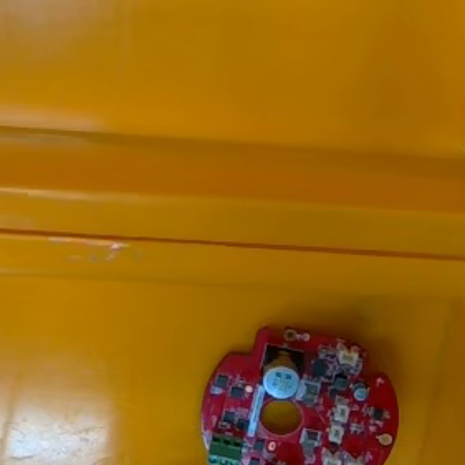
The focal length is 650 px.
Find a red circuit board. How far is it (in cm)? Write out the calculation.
Pixel: (343, 417)
Opposite edges: (209, 382), (391, 450)
Span in pixels = √((391 - 209)² + (450 - 382)²) = 194 px
True span ≈ 9.2 cm
Distance from the camera = focal length · true span / span in pixels = 650 · 9.2 / 194 = 30.8 cm
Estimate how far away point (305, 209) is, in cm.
21.5
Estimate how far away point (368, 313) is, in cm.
29.9
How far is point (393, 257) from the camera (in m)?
0.221
